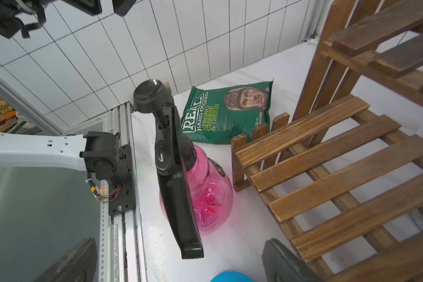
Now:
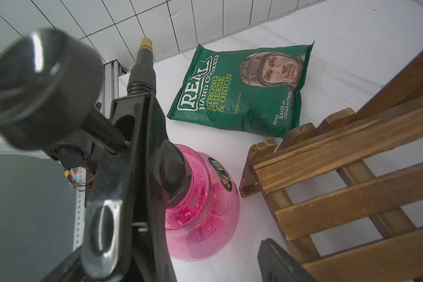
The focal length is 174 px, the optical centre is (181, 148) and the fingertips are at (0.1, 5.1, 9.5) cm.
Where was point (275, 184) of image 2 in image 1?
[249, 161]
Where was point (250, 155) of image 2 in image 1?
[232, 145]
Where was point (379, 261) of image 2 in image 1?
[310, 193]
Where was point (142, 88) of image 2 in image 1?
[169, 105]
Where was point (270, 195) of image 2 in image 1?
[247, 168]
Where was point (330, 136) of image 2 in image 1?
[279, 131]
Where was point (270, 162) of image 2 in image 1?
[245, 149]
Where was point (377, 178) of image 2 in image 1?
[307, 150]
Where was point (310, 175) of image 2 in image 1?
[270, 153]
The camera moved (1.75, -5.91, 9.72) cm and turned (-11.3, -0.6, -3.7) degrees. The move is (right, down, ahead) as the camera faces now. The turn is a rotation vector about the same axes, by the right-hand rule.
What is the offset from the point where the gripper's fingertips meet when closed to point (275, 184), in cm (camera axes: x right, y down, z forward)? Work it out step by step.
In image 1: (249, 161)
Lens distortion: small
Corrected for the turn = (249, 161) rotated by (11.3, 0.6, 3.7) degrees = (251, 131)
Shift in y = 131 - 184 = -53 px
Pixels from centre = 131 - 148 = -17 px
Depth = (focal length × move down - pixels from centre × move ahead) / shift = (174 × (-5.91) - (-17) × 9.72) / (-53) = (-1028.34 - (-165.24)) / (-53) = -863.1 / (-53) = 16.3 cm
Right of the camera ≈ 8.9 cm
Down from the camera ≈ 3.2 cm
Offset = (right, down, depth) - fingertips = (8.9, 3.2, 16.3) - (0.1, 5.1, 9.5) = (8.8, -1.9, 6.8) cm
If I closed now, would that point be between the fingertips? no
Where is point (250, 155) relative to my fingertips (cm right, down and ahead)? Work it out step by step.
In image 1: (232, 145)
Lens distortion: small
Corrected for the turn = (232, 145) rotated by (11.3, 0.6, 3.7) degrees = (236, 114)
Shift in y = 114 - 155 = -41 px
Pixels from centre = 114 - 148 = -34 px
Depth = (focal length × move down - pixels from centre × move ahead) / shift = (174 × (-5.91) - (-34) × 9.72) / (-41) = (-1028.34 - (-330.48)) / (-41) = -697.86 / (-41) = 17.0 cm
Right of the camera = (x - centre x) × depth / focal length = (250 - 181) × 17.0 / 174 = 6.7 cm
Down from the camera = (y - centre y) × depth / focal length = (155 - 148) × 17.0 / 174 = 0.7 cm
Offset = (right, down, depth) - fingertips = (6.7, 0.7, 17.0) - (0.1, 5.1, 9.5) = (6.6, -4.4, 7.5) cm
If I closed now, would that point be between the fingertips? no
